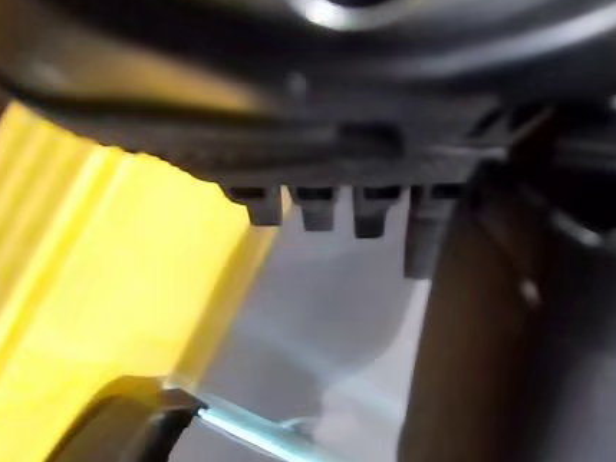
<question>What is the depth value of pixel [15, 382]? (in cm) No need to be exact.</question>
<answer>21cm</answer>
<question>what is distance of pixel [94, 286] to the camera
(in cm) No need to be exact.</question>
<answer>24cm</answer>
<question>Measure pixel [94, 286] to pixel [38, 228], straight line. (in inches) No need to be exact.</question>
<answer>2in</answer>
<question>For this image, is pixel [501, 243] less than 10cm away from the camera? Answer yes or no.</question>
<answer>Yes</answer>
